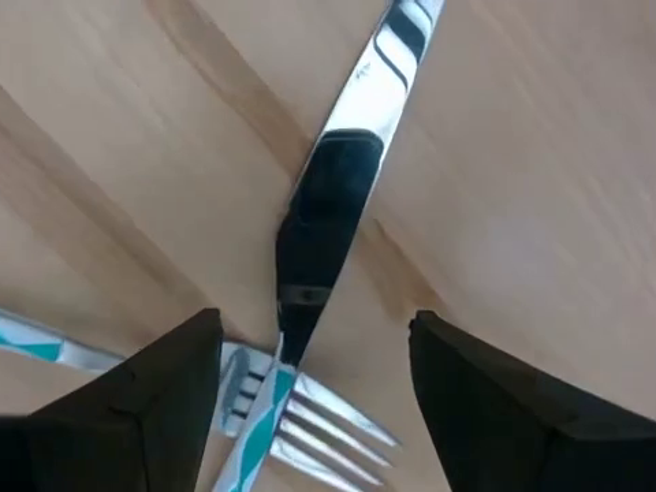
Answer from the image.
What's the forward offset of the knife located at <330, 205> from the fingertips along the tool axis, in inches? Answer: 0.3 inches.
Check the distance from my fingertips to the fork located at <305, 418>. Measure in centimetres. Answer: Something like 3.3 centimetres.
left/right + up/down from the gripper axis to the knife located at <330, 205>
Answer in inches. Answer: Shift 0.1 inches to the right and 1.1 inches up.
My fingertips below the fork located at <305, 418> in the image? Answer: No.
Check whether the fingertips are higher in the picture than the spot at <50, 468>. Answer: Yes.
